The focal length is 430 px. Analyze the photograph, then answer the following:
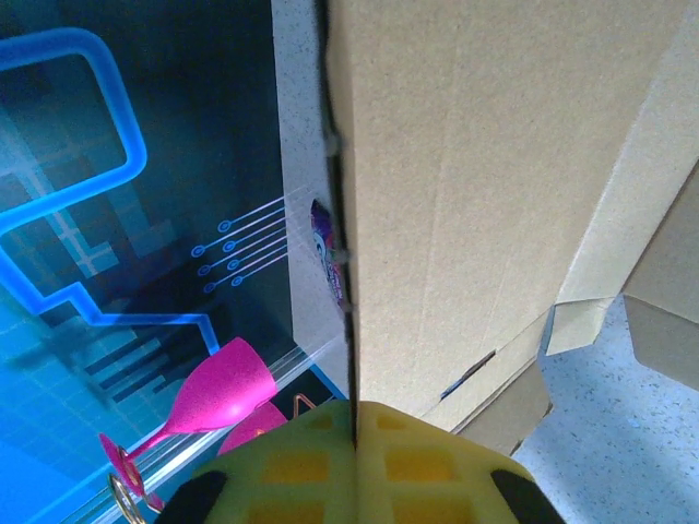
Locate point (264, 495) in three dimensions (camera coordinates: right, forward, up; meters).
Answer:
(-0.012, 0.059, -0.032)

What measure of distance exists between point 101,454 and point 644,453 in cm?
68.6

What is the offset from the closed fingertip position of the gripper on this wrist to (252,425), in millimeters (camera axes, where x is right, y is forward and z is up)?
(-120, 423, -158)

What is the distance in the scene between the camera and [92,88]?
32.2 cm

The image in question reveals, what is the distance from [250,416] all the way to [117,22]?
1.389 ft

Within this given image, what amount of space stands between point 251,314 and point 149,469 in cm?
32.3

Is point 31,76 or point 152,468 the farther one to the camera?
point 152,468

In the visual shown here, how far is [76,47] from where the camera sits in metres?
0.30

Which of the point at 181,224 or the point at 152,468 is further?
the point at 152,468

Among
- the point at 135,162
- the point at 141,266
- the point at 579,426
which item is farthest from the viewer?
the point at 141,266

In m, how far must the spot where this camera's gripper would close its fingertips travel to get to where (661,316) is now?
0.23

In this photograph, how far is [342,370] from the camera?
71.5cm

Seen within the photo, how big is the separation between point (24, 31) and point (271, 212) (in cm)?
31.0

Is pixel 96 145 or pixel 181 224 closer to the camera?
pixel 96 145

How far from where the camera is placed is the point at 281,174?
52.0 centimetres

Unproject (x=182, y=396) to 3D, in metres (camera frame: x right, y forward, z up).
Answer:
(-0.180, 0.455, -0.140)

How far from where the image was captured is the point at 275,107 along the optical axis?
452 mm

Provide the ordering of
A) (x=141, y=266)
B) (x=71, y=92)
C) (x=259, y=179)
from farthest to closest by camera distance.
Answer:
(x=259, y=179) → (x=141, y=266) → (x=71, y=92)

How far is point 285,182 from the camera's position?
52.3 cm

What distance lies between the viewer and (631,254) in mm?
228

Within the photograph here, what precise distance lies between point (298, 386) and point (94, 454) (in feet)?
1.19

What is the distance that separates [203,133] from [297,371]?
0.56m

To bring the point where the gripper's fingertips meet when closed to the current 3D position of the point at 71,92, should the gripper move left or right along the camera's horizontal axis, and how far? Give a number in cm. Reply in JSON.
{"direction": "left", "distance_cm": 20.9}

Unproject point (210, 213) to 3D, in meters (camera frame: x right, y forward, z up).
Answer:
(-0.160, 0.484, 0.060)

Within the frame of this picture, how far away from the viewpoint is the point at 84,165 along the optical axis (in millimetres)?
354

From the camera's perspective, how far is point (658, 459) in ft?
1.00

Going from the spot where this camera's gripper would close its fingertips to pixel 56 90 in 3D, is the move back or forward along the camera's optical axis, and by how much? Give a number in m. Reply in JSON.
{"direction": "forward", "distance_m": 0.214}
